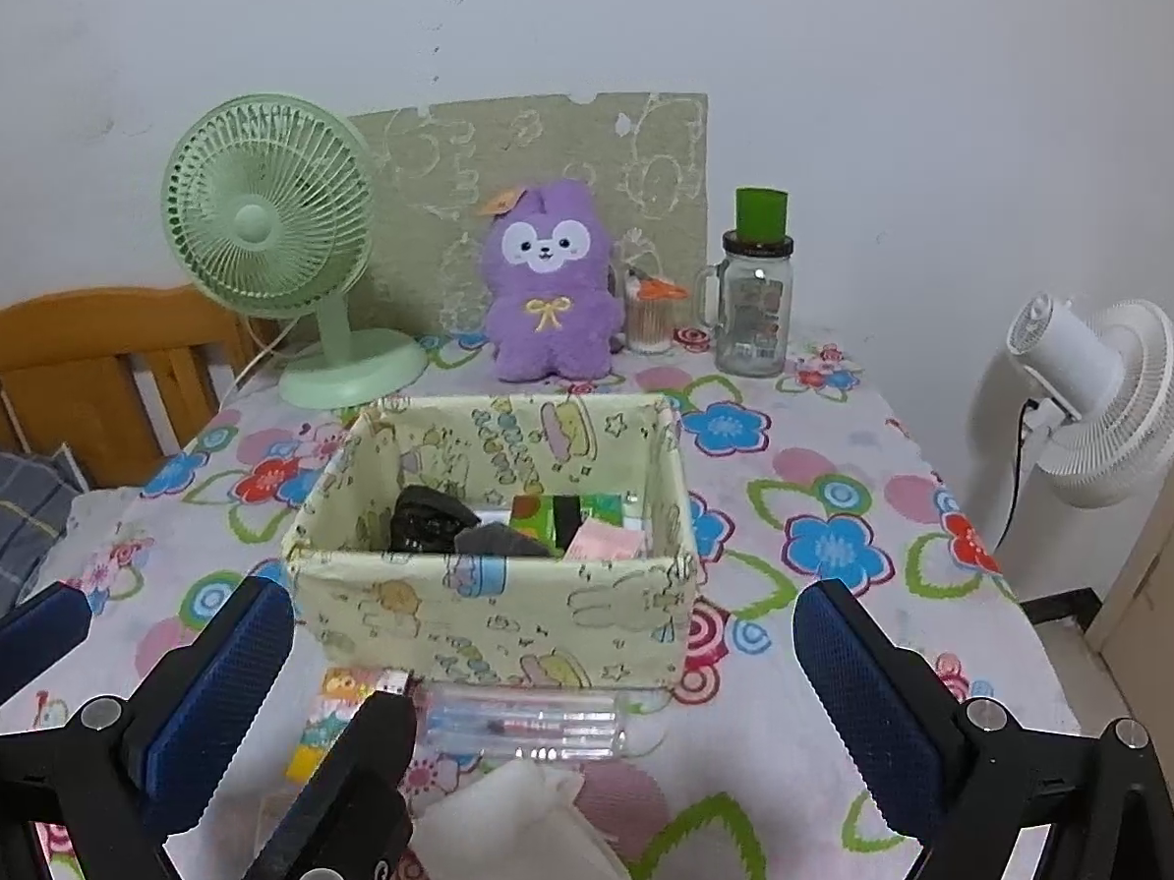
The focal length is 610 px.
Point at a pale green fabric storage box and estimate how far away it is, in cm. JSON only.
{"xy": [604, 622], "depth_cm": 26.2}
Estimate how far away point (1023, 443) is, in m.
0.593
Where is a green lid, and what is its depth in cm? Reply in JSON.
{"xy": [762, 209], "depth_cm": 52.2}
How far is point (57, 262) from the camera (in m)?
0.716
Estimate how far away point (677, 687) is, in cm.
29.5
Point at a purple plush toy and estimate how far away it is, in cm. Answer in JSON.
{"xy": [555, 317], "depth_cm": 59.0}
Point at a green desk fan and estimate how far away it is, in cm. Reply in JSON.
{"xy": [264, 183], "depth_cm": 44.8}
